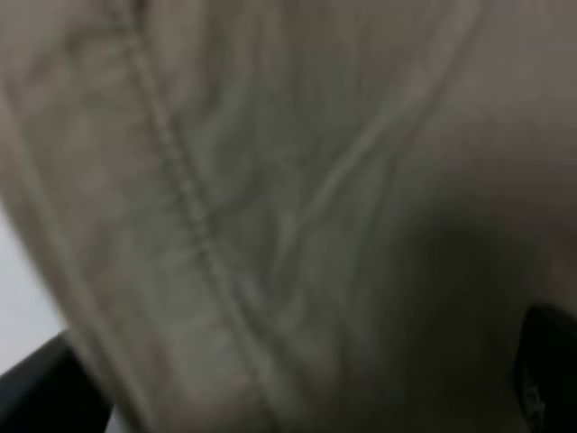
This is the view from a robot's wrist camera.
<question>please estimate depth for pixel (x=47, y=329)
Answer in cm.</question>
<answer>From the lens, pixel (x=47, y=329) is about 13.8cm away.</answer>
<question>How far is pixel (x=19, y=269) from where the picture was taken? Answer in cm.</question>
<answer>Pixel (x=19, y=269) lies at roughly 13.6cm from the camera.</answer>
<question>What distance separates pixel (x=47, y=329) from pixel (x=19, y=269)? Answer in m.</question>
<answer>distance from pixel (x=47, y=329) to pixel (x=19, y=269) is roughly 0.017m</answer>
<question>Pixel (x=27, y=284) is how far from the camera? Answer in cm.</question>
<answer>Looking through the camera, pixel (x=27, y=284) is about 13.7cm away.</answer>
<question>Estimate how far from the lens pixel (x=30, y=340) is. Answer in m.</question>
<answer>In this image, the depth of pixel (x=30, y=340) is roughly 0.138m.</answer>
